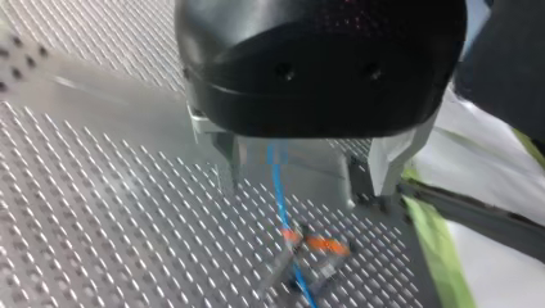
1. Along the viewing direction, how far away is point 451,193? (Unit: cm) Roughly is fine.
It's roughly 62cm from the lens.
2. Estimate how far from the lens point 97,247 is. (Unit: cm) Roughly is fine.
Around 33cm.
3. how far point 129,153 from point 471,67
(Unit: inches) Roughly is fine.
Looks like 37in.
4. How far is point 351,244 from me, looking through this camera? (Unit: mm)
Maybe 444mm.
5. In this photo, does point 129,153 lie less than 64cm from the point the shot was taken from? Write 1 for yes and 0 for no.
1
